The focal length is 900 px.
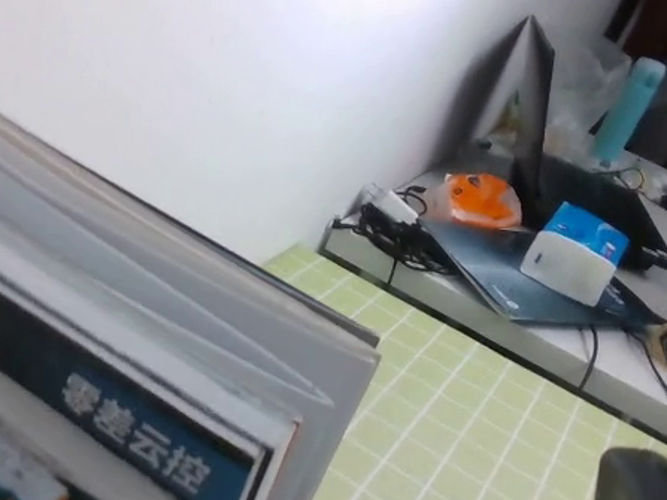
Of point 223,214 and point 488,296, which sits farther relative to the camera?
point 488,296

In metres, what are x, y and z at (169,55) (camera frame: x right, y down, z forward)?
(-0.107, -0.127, 0.597)

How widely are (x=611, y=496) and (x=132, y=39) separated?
49.8 centimetres

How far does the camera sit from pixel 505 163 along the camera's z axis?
1.486 metres

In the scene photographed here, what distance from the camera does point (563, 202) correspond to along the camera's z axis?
49.99 inches

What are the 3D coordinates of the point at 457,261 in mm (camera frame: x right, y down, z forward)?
(144, 14, 1060)

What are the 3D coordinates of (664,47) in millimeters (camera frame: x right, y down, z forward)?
(739, -453, 2076)

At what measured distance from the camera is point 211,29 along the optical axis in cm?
62.8

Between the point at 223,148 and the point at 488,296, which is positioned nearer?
the point at 223,148

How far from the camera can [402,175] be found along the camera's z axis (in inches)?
47.53

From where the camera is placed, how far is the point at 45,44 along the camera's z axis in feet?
1.604

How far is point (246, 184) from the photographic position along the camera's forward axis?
0.805 meters

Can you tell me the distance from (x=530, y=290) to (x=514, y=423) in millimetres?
241

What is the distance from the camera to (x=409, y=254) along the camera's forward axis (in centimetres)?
106.4

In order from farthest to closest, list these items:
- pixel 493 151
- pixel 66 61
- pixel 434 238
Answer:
pixel 493 151
pixel 434 238
pixel 66 61

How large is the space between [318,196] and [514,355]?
283 mm

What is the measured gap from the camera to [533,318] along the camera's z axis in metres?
1.004

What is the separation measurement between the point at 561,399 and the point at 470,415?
5.69 inches

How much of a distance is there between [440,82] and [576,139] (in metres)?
0.493

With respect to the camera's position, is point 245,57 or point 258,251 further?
point 258,251

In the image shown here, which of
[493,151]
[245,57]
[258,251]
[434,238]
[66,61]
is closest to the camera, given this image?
[66,61]

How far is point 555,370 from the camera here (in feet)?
3.274

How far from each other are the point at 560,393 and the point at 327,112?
15.00 inches
